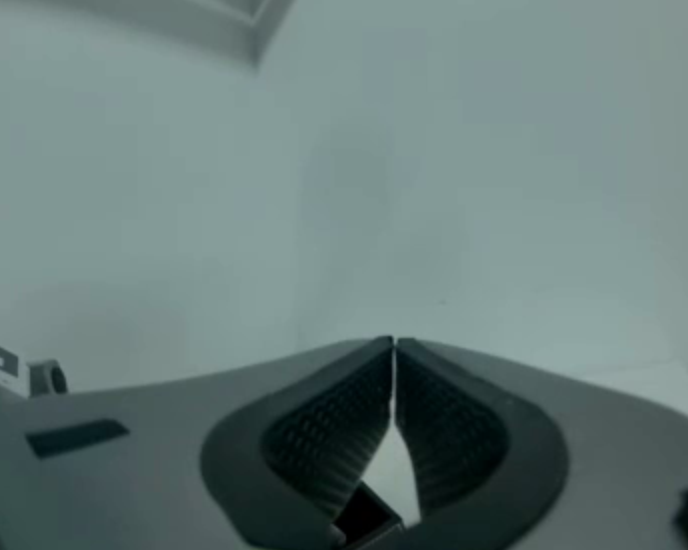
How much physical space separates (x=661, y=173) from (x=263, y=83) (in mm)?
916

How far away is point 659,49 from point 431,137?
0.41 metres

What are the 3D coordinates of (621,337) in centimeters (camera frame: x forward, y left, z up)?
(36.7, -41.6, -12.7)

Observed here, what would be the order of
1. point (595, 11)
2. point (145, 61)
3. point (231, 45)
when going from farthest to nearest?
1. point (231, 45)
2. point (145, 61)
3. point (595, 11)

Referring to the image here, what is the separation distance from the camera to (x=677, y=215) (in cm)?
27.3

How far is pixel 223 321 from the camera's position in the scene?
679mm

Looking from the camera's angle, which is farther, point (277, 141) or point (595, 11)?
point (277, 141)

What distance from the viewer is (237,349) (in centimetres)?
70.0

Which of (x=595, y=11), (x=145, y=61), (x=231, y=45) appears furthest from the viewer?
(x=231, y=45)

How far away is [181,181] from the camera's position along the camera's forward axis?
0.60 meters

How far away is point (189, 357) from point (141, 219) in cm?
28.4

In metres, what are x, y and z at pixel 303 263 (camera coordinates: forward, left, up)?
(0.750, 0.100, 0.028)

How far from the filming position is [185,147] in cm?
60.5

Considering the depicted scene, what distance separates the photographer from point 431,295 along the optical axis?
556 millimetres

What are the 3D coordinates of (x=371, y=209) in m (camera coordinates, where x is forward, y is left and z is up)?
(0.593, -0.052, 0.130)

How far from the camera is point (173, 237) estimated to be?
59.6cm

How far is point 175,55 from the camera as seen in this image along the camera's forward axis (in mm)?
557

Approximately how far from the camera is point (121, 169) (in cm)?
50.8

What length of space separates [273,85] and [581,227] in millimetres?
784

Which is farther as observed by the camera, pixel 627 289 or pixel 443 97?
pixel 443 97

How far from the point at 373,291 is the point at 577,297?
0.38 metres

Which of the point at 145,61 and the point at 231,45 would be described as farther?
the point at 231,45

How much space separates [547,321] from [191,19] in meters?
1.04
